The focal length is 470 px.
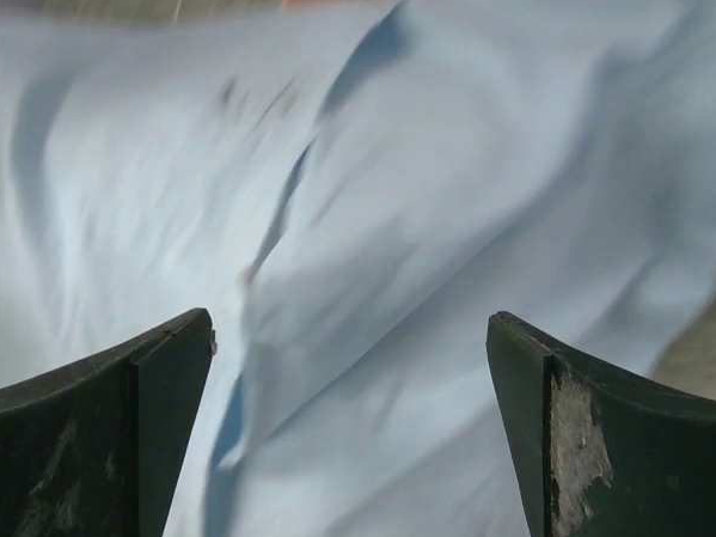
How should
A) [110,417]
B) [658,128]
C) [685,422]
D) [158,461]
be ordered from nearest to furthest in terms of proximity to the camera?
[685,422] → [110,417] → [158,461] → [658,128]

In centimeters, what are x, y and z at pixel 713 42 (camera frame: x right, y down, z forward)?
(18.8, -12.0, 24.1)

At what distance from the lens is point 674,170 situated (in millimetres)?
268

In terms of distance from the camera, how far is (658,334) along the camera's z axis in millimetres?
272

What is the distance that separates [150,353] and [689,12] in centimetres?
29.1

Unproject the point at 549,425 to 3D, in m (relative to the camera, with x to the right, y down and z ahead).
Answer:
(0.042, 0.034, 0.102)

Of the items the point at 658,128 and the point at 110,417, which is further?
the point at 658,128

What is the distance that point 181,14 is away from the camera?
516mm

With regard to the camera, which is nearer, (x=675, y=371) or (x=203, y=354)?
(x=203, y=354)

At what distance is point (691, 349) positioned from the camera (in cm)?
26.4

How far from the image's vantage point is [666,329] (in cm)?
27.1

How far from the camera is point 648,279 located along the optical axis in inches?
10.95

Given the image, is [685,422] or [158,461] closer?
[685,422]

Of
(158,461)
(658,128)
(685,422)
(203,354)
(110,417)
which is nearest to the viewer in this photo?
(685,422)

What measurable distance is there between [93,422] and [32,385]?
0.039 ft

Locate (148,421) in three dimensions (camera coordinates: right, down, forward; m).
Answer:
(-0.044, 0.032, 0.100)

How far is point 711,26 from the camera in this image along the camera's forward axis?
235 mm

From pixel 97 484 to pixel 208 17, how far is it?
525 mm

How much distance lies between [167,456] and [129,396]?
0.090 ft

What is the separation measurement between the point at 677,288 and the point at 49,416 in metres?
0.309

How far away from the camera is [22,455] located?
0.063 metres

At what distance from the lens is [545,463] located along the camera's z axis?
0.340ft

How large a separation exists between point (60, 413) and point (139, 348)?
32 mm
